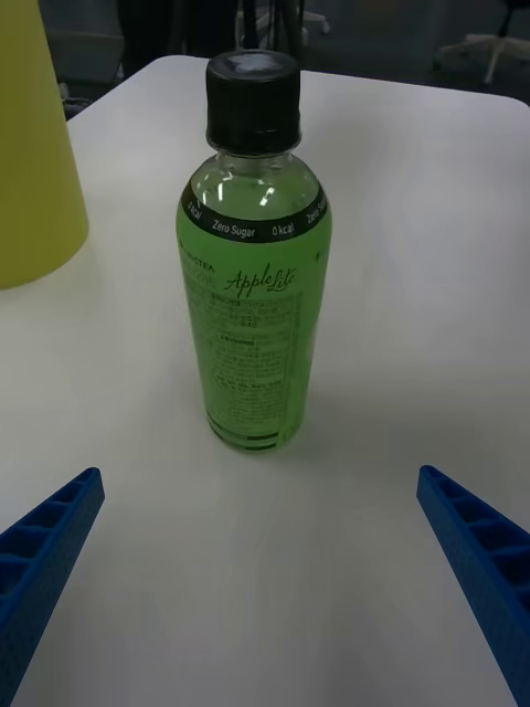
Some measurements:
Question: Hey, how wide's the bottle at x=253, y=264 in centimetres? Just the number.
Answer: 5.7

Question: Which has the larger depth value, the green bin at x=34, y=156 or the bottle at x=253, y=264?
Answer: green bin

